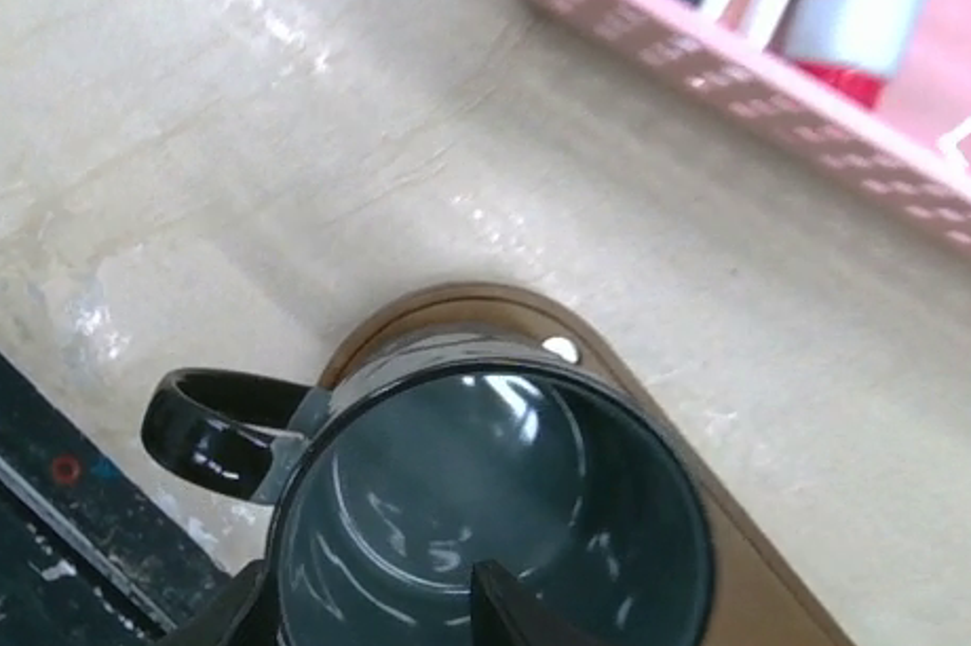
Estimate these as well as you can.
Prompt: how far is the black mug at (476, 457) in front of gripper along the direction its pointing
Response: 8.0 cm

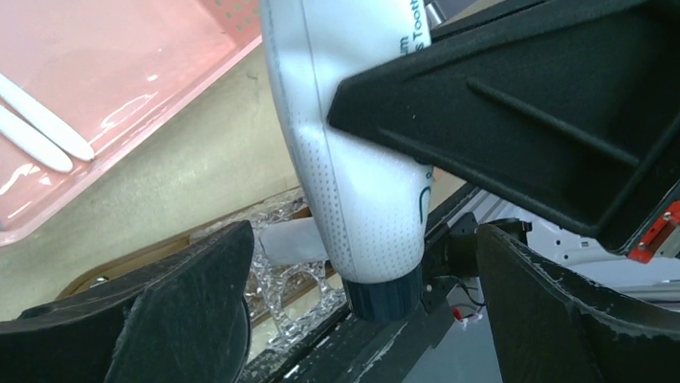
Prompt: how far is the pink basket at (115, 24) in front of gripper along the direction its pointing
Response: 24.3 cm

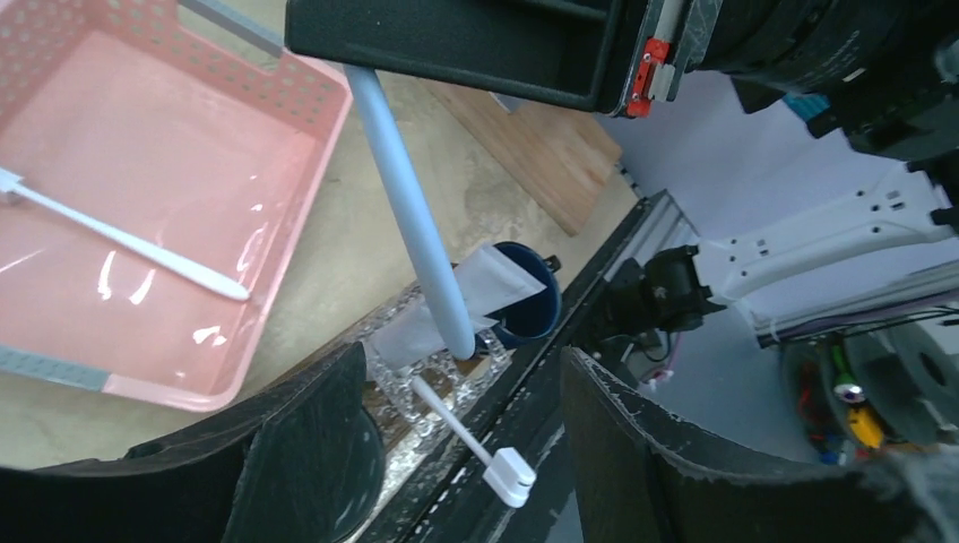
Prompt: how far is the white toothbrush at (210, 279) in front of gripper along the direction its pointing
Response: 16.6 cm

